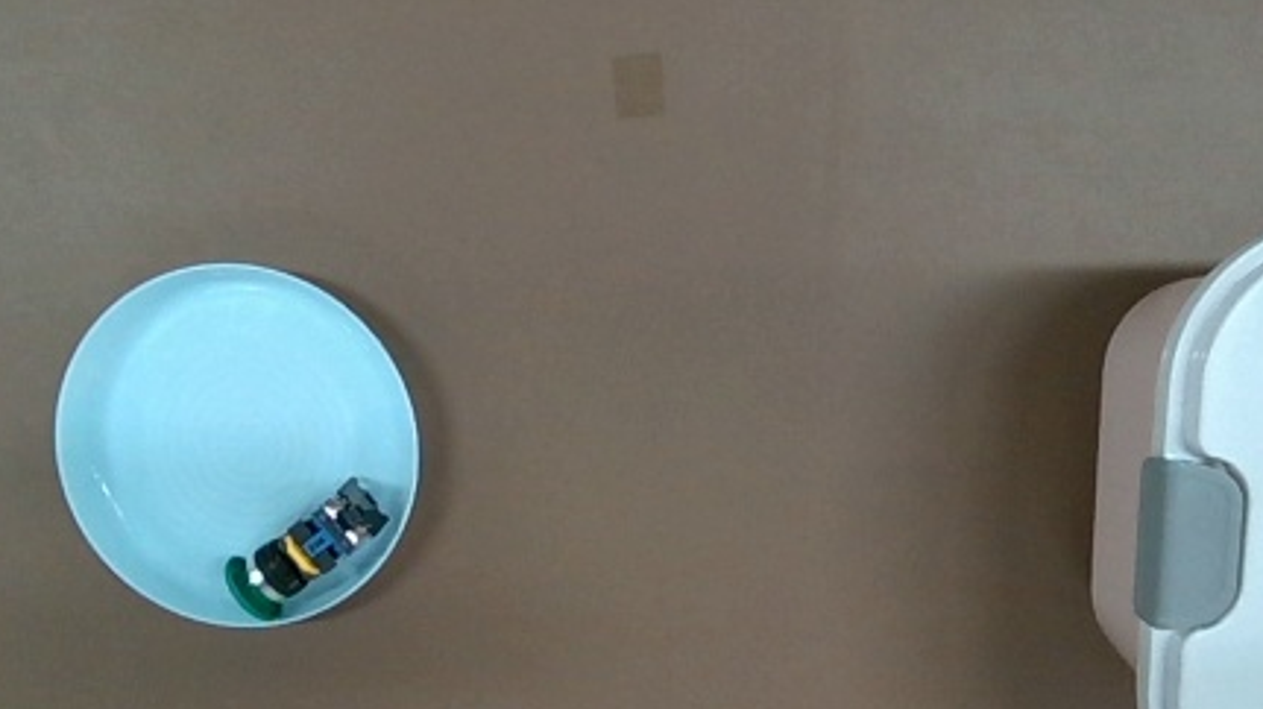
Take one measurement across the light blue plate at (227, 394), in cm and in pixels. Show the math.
Physical size ≈ 18.4 cm
Edge pixels: (237, 265), (237, 625)
Apparent size = 625 − 265 = 360 px
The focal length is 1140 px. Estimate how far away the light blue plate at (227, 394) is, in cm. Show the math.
Distance = focal length × physical size / apparent size = 1140 × 18.4 / 360 = 58.3 cm
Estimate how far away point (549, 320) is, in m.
0.571
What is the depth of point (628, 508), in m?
0.585
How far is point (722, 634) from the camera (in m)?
0.594
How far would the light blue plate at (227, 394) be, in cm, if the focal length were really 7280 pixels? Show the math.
Distance = focal length × physical size / apparent size = 7280 × 18.4 / 360 = 372.1 cm
